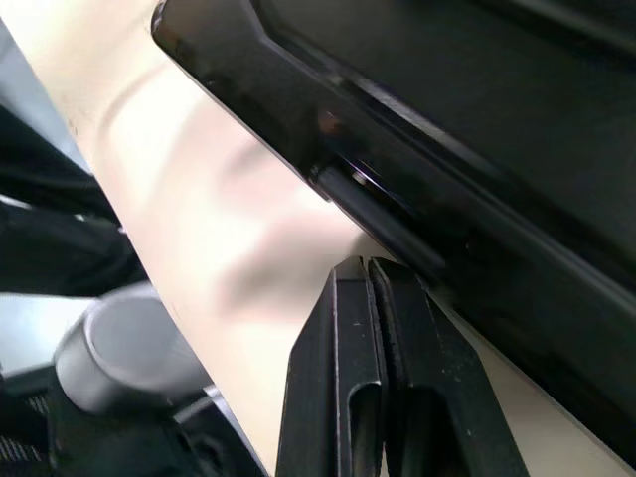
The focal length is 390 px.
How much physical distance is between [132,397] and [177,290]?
18.4 cm

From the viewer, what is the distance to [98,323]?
273 millimetres

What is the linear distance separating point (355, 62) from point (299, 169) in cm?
2.7

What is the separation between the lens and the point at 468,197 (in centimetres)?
7.6

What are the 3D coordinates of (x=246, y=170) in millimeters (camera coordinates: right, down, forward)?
(-22, -22, 130)

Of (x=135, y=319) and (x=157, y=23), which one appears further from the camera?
(x=135, y=319)

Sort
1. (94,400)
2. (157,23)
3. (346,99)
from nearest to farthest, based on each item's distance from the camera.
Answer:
(346,99) → (157,23) → (94,400)

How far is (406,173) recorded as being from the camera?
80mm

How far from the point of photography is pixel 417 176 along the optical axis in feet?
0.26

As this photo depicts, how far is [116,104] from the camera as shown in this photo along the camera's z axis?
0.574ft

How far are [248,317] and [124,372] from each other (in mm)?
198

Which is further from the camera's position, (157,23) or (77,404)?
(77,404)

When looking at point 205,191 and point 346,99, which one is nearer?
point 346,99

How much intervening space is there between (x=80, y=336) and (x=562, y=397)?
0.951 feet

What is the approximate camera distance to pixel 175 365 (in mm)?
289

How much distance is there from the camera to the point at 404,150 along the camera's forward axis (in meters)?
0.08

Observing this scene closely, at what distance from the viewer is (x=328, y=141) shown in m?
0.09

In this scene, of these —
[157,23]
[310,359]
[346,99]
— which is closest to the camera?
[310,359]

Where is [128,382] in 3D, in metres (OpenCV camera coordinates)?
(-0.125, 0.098, 0.264)

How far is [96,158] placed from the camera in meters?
0.17

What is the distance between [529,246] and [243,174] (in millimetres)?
89

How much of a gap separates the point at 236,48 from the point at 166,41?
2.9 centimetres

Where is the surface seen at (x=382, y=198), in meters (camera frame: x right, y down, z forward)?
(0.014, -0.008, 0.079)
